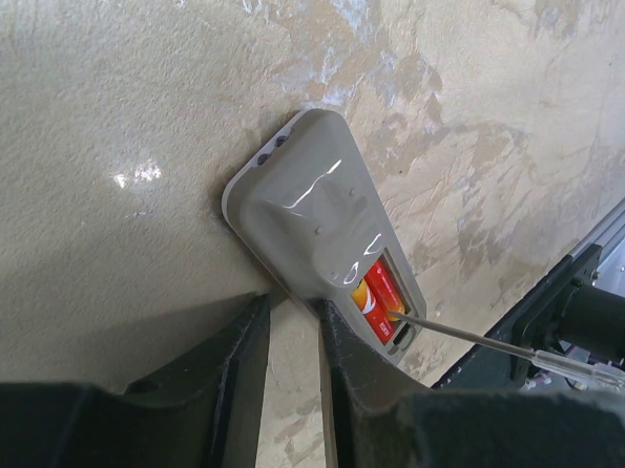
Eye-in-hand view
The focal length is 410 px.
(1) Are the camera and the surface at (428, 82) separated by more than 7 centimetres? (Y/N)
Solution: Y
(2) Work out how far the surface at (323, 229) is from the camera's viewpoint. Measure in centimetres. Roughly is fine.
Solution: ~13 centimetres
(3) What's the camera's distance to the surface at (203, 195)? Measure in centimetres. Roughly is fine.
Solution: ~12 centimetres
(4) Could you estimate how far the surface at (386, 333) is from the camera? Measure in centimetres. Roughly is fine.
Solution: ~18 centimetres
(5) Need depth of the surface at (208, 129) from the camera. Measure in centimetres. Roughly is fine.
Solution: ~12 centimetres
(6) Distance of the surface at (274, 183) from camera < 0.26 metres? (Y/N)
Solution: Y
